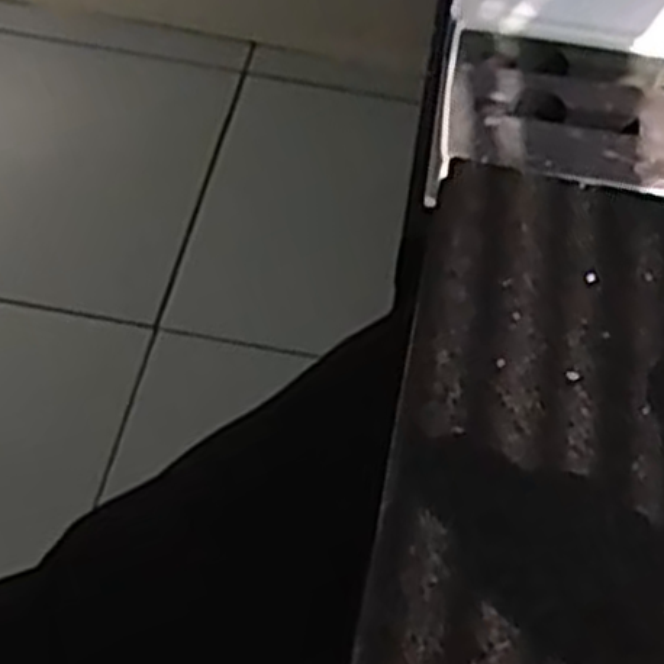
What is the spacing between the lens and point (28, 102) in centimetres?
152.1

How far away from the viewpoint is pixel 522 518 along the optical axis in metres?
0.30

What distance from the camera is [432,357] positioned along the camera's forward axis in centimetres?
32.6

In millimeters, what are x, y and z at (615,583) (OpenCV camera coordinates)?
(73, 65, 292)

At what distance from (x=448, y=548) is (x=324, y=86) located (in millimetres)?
1261

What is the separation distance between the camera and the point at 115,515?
0.51 metres

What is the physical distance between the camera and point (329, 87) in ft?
4.93

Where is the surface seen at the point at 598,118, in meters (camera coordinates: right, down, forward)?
(0.105, -0.084, 0.443)

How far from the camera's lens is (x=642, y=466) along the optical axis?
0.31 meters

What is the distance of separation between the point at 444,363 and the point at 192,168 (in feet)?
4.07

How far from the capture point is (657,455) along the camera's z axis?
31.0 cm

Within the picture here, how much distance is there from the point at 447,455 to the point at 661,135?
0.19 meters

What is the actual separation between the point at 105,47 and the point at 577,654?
1.34 m

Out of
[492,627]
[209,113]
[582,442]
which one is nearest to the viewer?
[492,627]

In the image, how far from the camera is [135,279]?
1.63m

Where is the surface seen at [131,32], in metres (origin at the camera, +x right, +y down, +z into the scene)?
(-0.258, -0.388, 1.510)

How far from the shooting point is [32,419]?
1338 mm

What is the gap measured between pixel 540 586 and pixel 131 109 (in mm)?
1303

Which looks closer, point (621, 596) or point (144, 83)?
point (621, 596)

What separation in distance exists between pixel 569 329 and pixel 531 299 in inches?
0.57

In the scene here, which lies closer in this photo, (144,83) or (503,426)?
(503,426)

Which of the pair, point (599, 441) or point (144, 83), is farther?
point (144, 83)

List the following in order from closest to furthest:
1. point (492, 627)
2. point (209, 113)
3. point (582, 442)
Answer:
point (492, 627), point (582, 442), point (209, 113)
